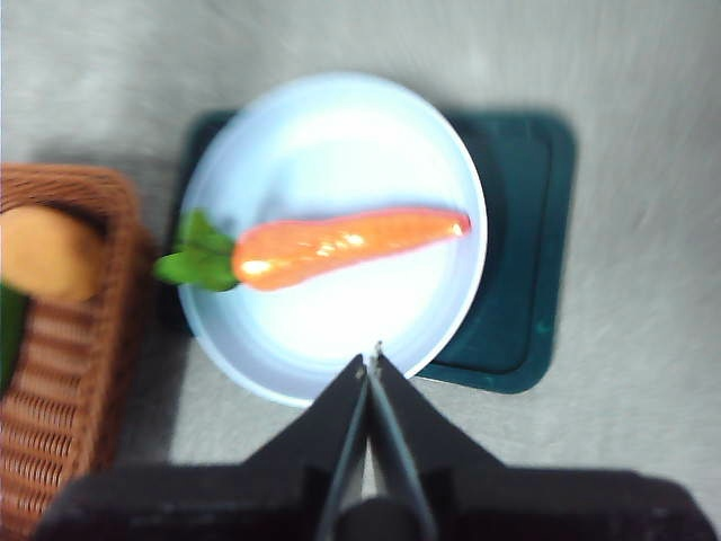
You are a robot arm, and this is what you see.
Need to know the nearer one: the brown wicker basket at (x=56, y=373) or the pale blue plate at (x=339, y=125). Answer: It looks like the pale blue plate is nearer.
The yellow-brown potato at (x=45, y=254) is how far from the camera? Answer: It's about 31.7 cm away.
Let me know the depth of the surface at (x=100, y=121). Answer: I'd say 41.5 cm.
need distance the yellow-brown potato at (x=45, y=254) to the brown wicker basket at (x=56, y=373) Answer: Approximately 10.3 cm.
